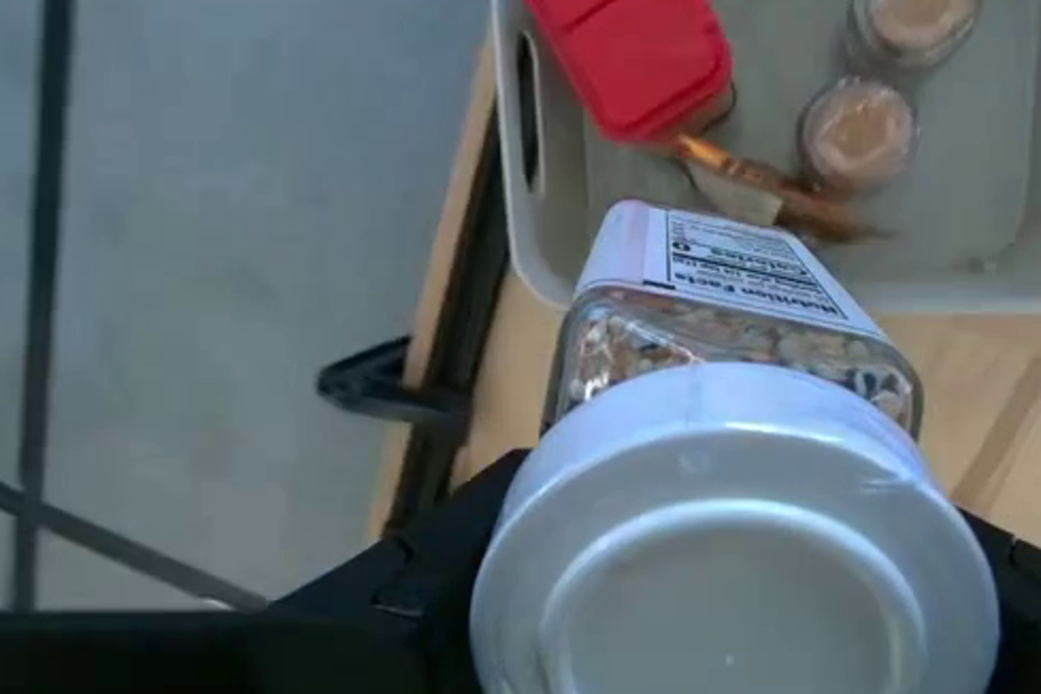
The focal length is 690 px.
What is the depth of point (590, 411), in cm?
6.6
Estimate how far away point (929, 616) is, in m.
0.059
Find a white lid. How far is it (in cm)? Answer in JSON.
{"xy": [737, 588], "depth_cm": 5.9}
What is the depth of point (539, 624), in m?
0.061
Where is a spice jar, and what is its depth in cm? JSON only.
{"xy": [707, 288], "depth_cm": 8.5}
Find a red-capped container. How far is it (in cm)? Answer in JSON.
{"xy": [629, 22], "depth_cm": 20.9}
